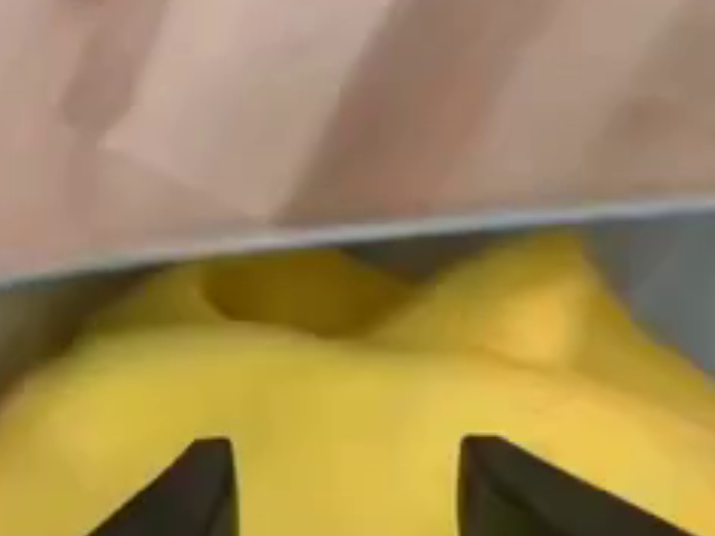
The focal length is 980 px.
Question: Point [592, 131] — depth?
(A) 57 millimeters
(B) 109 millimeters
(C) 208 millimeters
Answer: (C)

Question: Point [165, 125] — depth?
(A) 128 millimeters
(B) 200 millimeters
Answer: (B)

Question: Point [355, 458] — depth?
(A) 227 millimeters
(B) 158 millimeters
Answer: (B)

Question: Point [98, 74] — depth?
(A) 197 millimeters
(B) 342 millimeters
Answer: (A)

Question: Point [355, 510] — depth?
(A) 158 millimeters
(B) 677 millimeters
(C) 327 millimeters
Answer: (A)

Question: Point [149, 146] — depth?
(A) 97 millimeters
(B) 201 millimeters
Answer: (B)

